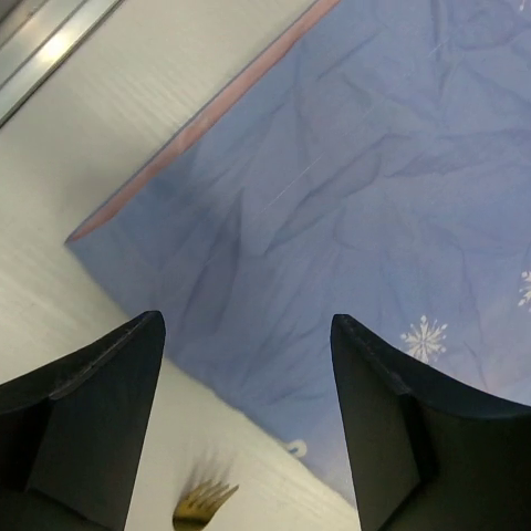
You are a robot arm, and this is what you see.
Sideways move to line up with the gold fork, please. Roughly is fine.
left by 0.03 metres
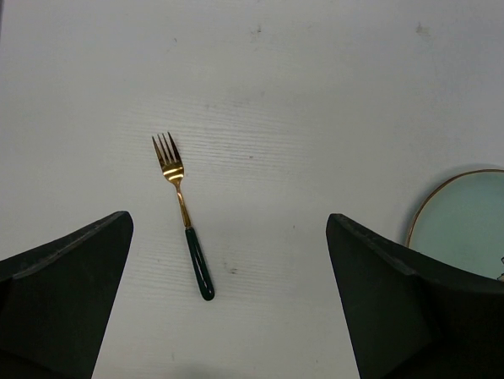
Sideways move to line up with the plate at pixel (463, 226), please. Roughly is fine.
right by 0.27 metres
